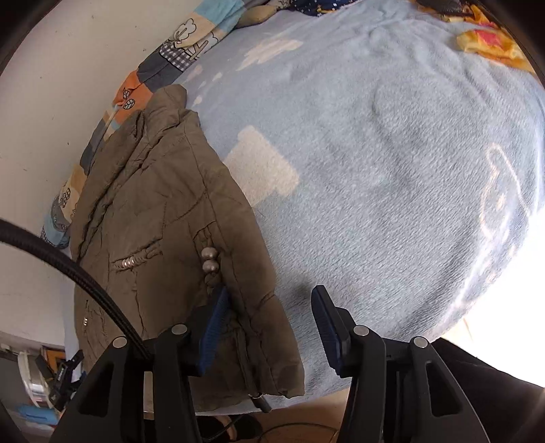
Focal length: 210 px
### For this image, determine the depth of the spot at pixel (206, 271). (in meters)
0.136 m.

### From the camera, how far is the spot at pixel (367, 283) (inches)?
4.7 in.

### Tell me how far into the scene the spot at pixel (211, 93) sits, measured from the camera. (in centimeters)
30.3 cm.

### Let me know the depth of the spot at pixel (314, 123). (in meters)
0.162 m.

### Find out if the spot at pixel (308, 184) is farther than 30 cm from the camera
No.

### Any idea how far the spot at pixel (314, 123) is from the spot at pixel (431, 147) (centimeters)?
10.0 cm.

